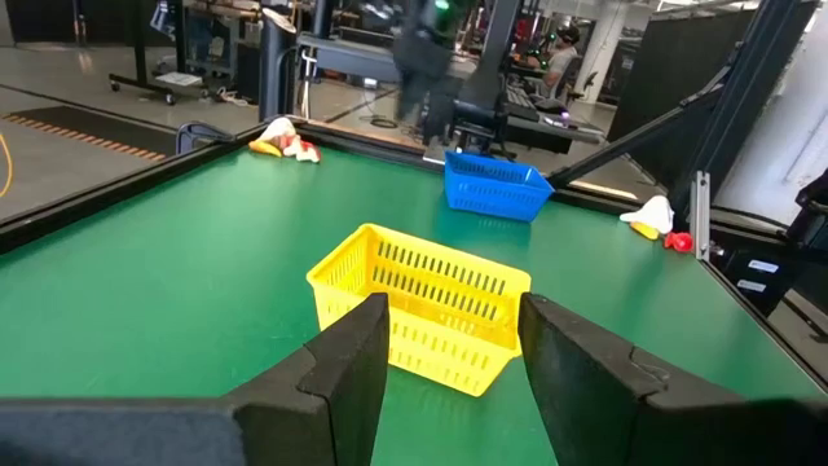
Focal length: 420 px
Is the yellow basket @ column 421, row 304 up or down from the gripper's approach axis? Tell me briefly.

Shift down.

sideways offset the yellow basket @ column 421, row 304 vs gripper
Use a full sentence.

For the fingers to line up with the yellow basket, the hand should shift 0.8 cm to the left.

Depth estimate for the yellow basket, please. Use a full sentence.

In camera coordinates, the yellow basket has a depth of 38.3 cm.

